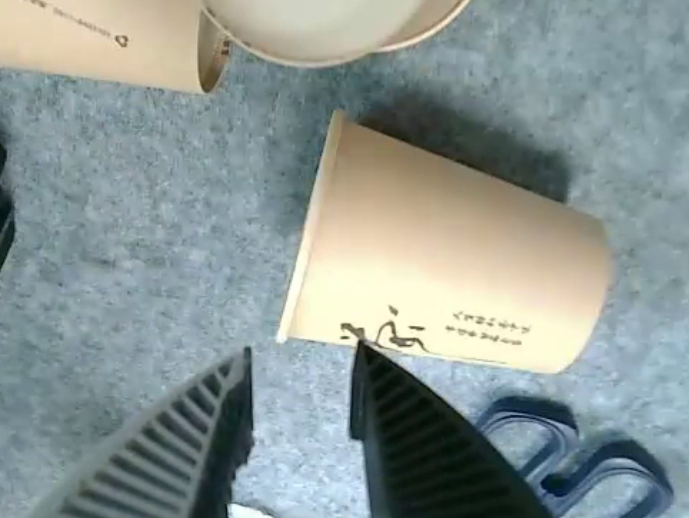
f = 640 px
> Checking: how far is the point at (325, 192) from my camera right now? Round it.
about 17 cm
> Is it the point at (576, 57) or the point at (608, 362) that's farther from the camera?
the point at (608, 362)
> Report the depth value at the point at (190, 239). Round it.
about 27 cm
